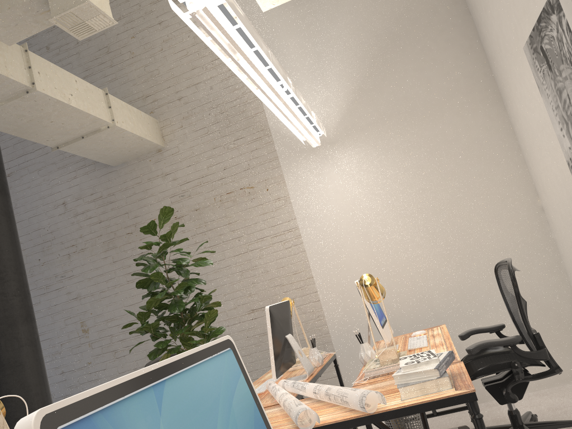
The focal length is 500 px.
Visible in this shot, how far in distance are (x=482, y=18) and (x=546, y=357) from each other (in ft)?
8.84

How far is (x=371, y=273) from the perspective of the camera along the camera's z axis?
431 cm

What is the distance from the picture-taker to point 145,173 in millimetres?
4961

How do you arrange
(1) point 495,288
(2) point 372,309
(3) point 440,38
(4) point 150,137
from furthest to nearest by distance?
(4) point 150,137
(3) point 440,38
(1) point 495,288
(2) point 372,309

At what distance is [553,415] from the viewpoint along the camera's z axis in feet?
10.9

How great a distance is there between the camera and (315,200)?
4.49 meters

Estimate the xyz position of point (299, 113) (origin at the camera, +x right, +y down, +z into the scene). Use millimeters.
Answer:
(92, -762, 3478)

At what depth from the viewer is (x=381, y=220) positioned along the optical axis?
4327 millimetres

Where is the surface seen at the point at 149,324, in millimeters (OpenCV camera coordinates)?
(-601, 452, 2181)

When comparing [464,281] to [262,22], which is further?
[262,22]

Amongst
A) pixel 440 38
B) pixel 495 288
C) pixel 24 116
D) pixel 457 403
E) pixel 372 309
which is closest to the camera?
pixel 457 403

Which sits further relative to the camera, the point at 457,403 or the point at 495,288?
the point at 495,288

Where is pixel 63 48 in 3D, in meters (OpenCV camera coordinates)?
(-2.40, -1.86, 5.33)

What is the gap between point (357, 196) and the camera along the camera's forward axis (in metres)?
4.39

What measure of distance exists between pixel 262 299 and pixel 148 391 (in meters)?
3.98

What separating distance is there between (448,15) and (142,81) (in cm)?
299

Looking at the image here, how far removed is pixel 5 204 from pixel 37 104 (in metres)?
1.01

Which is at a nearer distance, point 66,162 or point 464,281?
point 464,281

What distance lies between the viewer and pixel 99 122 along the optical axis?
398cm

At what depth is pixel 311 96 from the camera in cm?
458

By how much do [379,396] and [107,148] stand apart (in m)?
3.58

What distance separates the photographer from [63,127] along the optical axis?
12.7 ft

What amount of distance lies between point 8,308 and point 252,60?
272 centimetres
